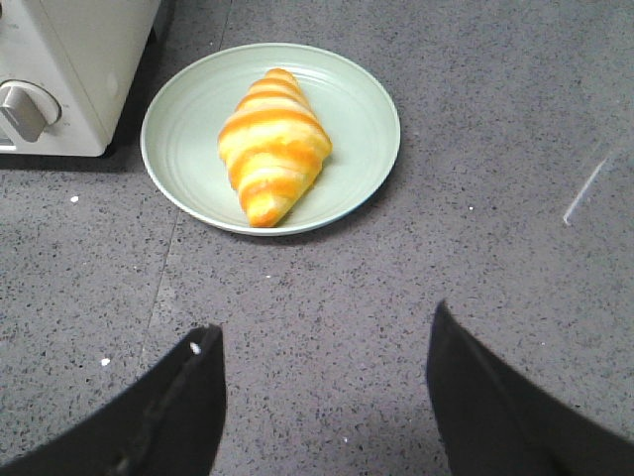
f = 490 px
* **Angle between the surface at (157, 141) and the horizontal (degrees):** 51
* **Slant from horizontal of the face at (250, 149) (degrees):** 27
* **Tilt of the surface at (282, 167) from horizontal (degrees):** 29
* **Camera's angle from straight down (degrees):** 32
